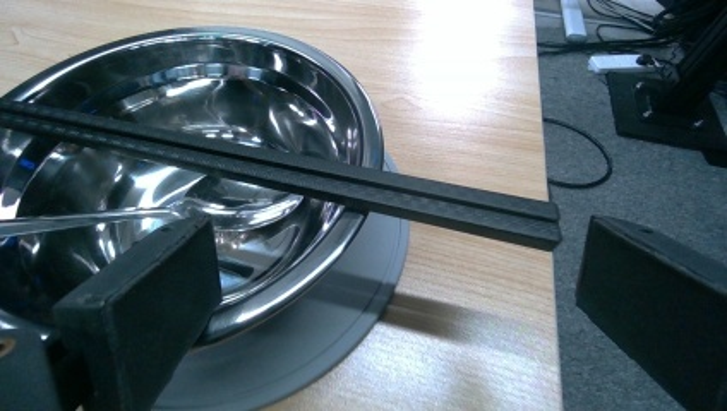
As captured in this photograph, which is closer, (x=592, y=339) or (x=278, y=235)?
(x=278, y=235)

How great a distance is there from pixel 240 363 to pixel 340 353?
0.034m

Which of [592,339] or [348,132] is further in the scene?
[592,339]

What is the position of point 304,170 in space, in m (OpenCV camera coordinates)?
(-0.017, -0.010, 0.108)

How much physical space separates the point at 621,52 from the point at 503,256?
1.603 m

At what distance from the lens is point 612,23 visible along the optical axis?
1.473 m

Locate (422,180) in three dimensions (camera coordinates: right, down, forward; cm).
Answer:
(1.7, -0.7, 10.5)

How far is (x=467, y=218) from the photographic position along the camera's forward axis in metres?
0.100

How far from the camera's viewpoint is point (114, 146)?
0.115 meters

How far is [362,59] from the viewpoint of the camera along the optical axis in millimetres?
234

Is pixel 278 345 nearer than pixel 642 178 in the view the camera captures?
Yes

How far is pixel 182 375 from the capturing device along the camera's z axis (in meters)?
0.123

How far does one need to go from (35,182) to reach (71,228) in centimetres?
2.8

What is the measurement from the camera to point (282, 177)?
10.7cm

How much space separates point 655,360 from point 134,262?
99 millimetres

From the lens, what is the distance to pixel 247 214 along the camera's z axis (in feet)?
0.480

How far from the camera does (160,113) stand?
0.163 metres

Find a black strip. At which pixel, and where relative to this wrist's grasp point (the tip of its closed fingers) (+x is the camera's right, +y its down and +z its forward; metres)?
(283,175), offset (-0.032, -0.015, -0.005)
